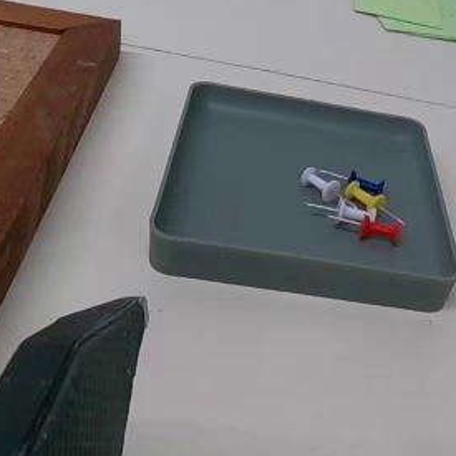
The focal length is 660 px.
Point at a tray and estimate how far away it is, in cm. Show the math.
Location: (213, 194)
Edge pixels: (164, 175), (448, 217)
Span in the image = sqrt((448 - 164)^2 + (217 - 175)^2) = 287 px
Physical span ≈ 9.3 cm
Distance = focal length * physical span / span in the image = 660 * 9.3 / 287 = 21.4 cm
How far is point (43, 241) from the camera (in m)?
0.183
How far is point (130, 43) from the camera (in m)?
0.285
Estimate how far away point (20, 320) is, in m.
0.160
